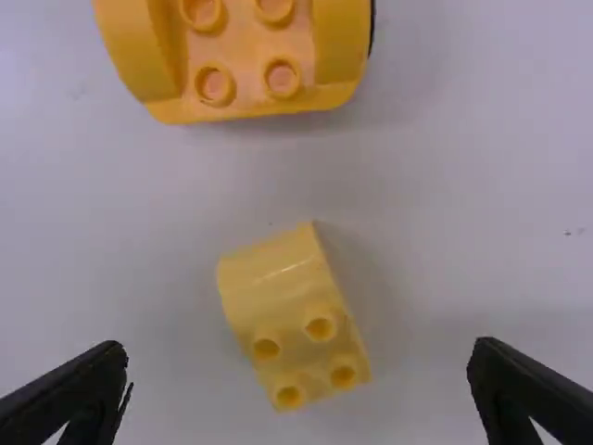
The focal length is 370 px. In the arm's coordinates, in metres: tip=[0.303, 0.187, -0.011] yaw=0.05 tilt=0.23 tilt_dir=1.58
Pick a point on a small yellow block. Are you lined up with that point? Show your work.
Small yellow block: at (296, 321)
Spot straight below the gripper: (300, 353)
Gap right in the image ≈ -0.001 m
Gap up in the image ≈ 0.009 m
Image right, in the arm's axes = (cos(yaw), sin(yaw)) = (cos(0.05), sin(0.05)) = (0.999, 0.050)
Image up, in the arm's axes = (-sin(yaw), cos(yaw)) = (-0.050, 0.999)
Move = gap right · image right + gap up · image up = -0.001 · (0.999, 0.050) + 0.009 · (-0.050, 0.999) = (-0.001, 0.009) m
Target = tip + move = (0.303, 0.187) + (-0.001, 0.009) = (0.302, 0.196) m
Distance to move = √((-0.001)² + 0.009²) = 0.009 m
Lined up (within 0.02 m)? 0.009 < 0.02, so yes
